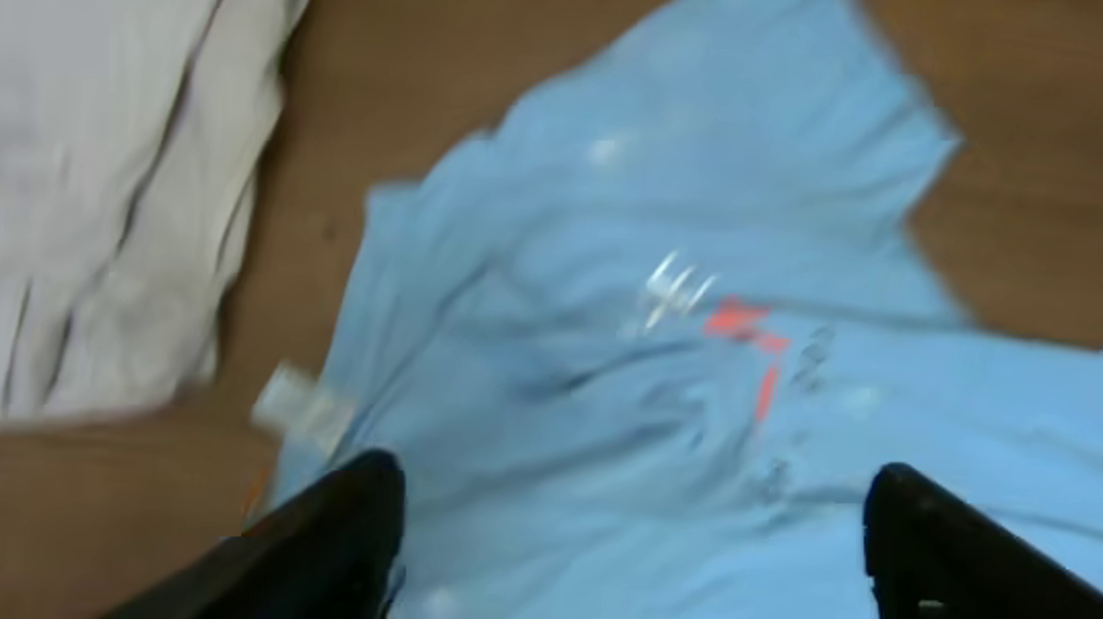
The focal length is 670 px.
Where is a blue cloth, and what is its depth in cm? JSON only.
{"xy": [726, 155], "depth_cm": 41.0}
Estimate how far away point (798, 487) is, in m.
0.384
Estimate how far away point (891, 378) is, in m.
0.407
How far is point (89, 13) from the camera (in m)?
0.292
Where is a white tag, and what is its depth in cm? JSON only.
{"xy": [299, 411], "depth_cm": 34.8}
